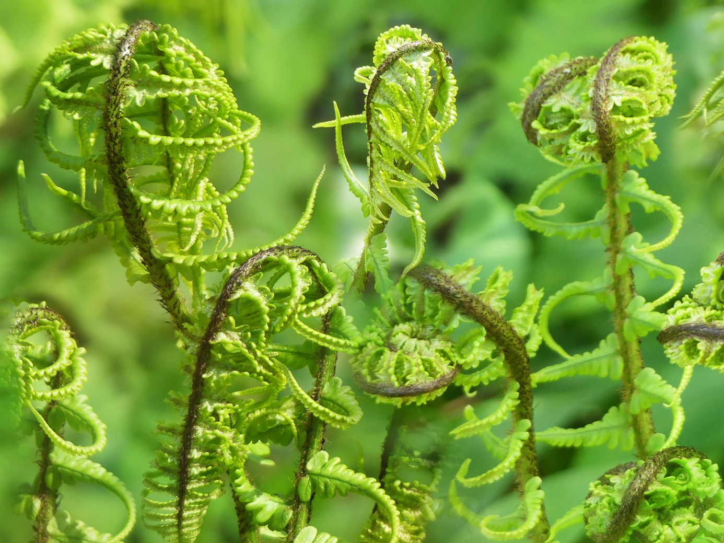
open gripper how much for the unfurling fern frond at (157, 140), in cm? Around 7.2 centimeters, I'd say.
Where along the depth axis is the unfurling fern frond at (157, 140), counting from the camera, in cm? It's roughly 23.5 centimeters from the lens.
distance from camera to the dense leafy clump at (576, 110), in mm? Looks like 280 millimeters.
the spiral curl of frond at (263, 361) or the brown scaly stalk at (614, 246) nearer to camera Pretty sure it's the spiral curl of frond.
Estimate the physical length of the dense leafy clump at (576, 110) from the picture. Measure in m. Roughly 0.051 meters.
